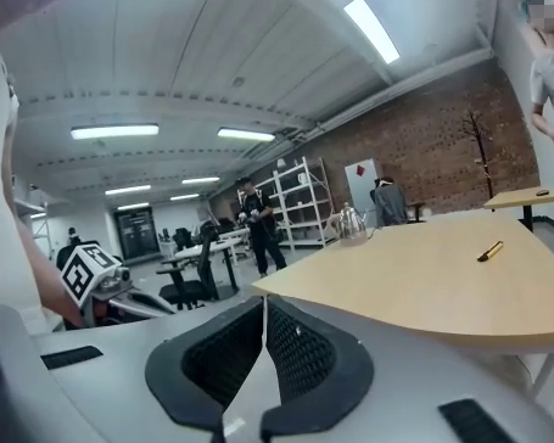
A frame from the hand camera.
### What is the distance between the camera and the spot at column 345, row 157?
1. 1.89 metres 2. 6.83 metres 3. 3.60 metres
3.

### Checking: how far is the spot at column 393, row 115 from my camera right now?
1. 1.60 metres 2. 4.49 metres 3. 2.68 metres
3.

### What's the front-to-back distance from the spot at column 415, row 97 to the spot at column 192, row 155, relative to the camera?
1. 0.42 metres 2. 3.29 metres 3. 1.66 metres 4. 0.84 metres
3.

### Which of the spot at column 206, row 146 and the spot at column 225, row 105 is at the front, depth-wise?
1. the spot at column 206, row 146 2. the spot at column 225, row 105
2.

